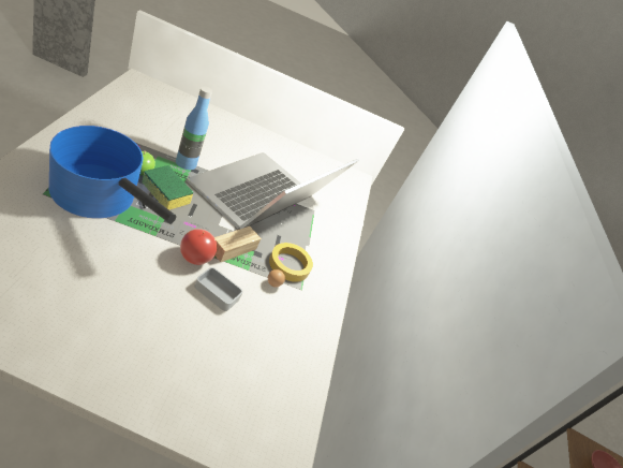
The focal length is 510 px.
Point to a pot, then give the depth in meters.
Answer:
[98, 162], 1.215 meters

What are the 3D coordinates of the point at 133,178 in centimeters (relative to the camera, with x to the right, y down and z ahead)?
(-39.7, -12.3, 109.5)

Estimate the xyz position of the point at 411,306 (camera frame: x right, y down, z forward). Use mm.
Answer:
(209, 153, 1105)

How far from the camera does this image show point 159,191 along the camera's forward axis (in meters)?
1.199

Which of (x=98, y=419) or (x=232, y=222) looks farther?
(x=232, y=222)

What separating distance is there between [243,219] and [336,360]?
1.782 feet

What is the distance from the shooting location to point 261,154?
59.91 inches

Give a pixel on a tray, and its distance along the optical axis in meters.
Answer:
[218,289], 1.089 meters

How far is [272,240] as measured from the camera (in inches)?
50.21

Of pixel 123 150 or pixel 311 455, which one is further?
pixel 123 150

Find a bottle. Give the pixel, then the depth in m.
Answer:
(194, 132), 1.275 m

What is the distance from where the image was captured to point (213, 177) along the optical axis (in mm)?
1350

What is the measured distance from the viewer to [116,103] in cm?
145.1

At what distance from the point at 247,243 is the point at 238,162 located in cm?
35.8

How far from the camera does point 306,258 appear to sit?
1241 mm

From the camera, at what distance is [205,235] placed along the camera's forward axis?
3.568 feet

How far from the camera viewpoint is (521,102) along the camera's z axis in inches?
40.06

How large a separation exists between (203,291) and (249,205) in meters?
0.333

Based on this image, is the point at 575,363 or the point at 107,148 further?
the point at 107,148

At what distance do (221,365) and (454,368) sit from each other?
42.3cm
